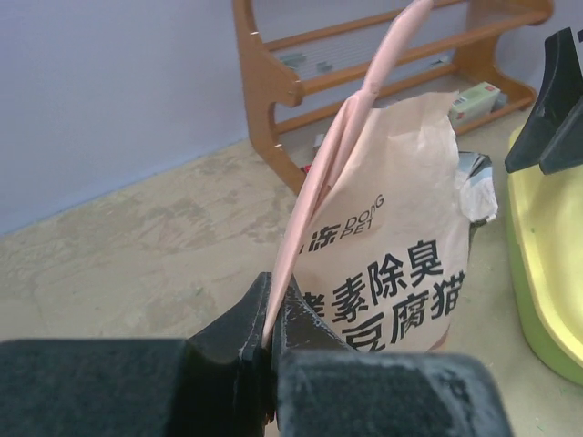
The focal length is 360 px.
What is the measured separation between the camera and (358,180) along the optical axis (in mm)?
146

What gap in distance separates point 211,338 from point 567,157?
27.6cm

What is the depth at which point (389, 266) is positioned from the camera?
181mm

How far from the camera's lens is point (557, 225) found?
0.32 m

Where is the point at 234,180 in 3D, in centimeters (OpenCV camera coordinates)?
(-9.3, -6.2, 53.9)

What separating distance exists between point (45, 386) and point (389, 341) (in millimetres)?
181

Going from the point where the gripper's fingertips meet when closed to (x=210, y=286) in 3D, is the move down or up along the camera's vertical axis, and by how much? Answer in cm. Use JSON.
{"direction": "down", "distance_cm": 5.1}

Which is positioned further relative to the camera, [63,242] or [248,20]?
[63,242]

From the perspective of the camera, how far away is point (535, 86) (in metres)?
0.71

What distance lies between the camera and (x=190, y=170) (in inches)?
21.88

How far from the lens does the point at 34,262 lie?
0.44 metres

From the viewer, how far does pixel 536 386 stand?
13.14 inches

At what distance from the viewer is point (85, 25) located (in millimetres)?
405

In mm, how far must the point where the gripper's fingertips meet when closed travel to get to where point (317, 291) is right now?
20

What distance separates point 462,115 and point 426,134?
18.33 inches

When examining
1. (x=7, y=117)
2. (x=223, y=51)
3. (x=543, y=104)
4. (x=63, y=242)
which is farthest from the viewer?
(x=223, y=51)

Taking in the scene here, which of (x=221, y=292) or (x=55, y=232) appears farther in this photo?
(x=55, y=232)

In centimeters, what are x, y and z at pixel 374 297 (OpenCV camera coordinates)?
(4.0, 3.8, 17.8)

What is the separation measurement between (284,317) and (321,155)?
2.32 inches

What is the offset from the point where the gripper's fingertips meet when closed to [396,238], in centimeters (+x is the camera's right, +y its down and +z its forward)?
(5.9, -1.6, 3.2)

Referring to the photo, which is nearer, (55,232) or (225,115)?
(55,232)

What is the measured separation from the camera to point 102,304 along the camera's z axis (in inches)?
15.72

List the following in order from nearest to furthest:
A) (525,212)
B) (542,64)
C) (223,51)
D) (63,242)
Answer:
(525,212) → (63,242) → (223,51) → (542,64)

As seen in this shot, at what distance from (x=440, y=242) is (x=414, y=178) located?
4.5 centimetres

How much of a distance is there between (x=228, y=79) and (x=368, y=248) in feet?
1.52

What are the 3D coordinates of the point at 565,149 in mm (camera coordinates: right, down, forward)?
(189, -50, 245)

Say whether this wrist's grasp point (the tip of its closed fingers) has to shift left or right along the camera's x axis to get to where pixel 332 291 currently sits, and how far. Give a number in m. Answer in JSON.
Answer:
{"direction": "right", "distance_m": 0.025}
